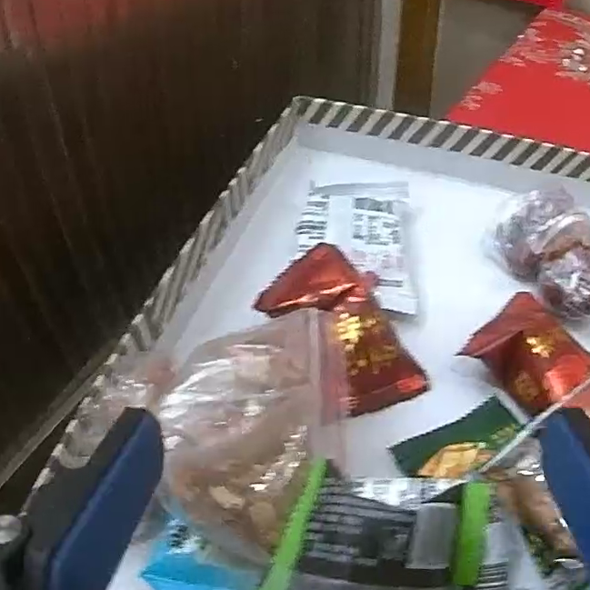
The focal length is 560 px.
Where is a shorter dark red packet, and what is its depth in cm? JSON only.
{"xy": [320, 279], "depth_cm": 22.6}
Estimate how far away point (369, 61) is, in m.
0.747
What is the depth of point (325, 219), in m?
0.271
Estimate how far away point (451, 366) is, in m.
0.235
